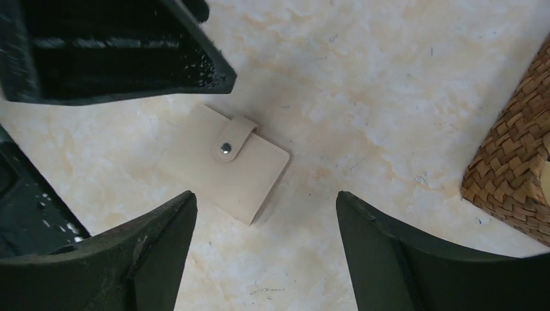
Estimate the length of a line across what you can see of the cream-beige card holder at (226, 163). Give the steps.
True size ≈ 10.3 cm
Opposite edges: (178, 132), (271, 188)
Size in the image = √((271 − 178)² + (188 − 132)²) = 109 px
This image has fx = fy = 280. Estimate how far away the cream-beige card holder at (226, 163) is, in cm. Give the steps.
Distance = focal length × true size ÷ size in the image = 280 × 10.3 ÷ 109 = 26.5 cm
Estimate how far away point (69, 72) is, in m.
0.101
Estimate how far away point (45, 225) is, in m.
0.289
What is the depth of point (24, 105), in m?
0.310
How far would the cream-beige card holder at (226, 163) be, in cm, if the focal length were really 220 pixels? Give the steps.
Distance = focal length × true size ÷ size in the image = 220 × 10.3 ÷ 109 = 20.8 cm
